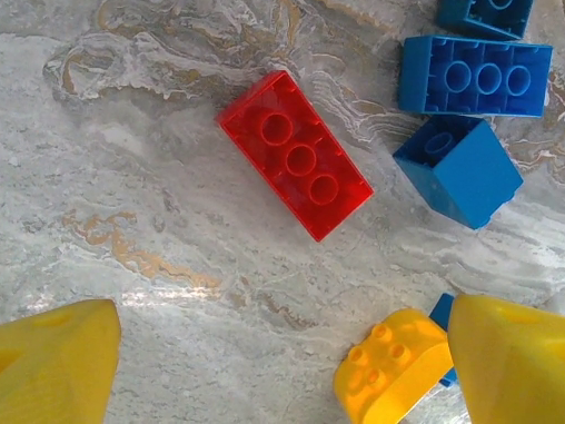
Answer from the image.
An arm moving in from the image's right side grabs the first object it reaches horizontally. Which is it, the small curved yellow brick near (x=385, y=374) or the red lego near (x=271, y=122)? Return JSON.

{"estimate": "the small curved yellow brick"}

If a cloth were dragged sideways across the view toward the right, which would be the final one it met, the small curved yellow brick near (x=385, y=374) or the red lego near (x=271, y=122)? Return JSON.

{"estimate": "the small curved yellow brick"}

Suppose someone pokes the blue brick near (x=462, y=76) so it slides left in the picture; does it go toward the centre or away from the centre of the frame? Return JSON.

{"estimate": "toward the centre"}

